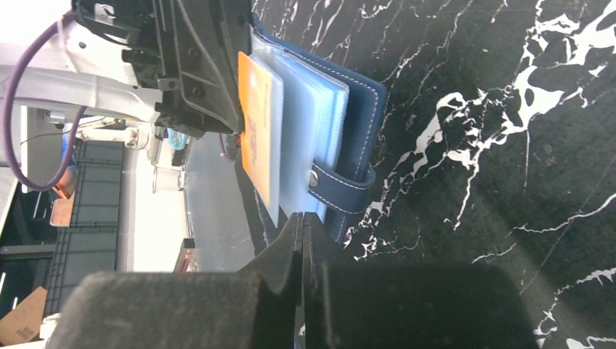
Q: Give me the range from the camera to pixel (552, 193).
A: About 15.9 centimetres
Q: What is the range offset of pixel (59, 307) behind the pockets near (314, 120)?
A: About 169.7 centimetres
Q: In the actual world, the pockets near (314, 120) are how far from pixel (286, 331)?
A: About 11.0 centimetres
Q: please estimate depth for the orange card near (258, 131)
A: About 18.8 centimetres
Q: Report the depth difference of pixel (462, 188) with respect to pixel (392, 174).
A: About -5.3 centimetres
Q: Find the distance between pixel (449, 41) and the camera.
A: About 21.6 centimetres
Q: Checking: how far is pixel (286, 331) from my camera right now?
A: About 5.6 centimetres
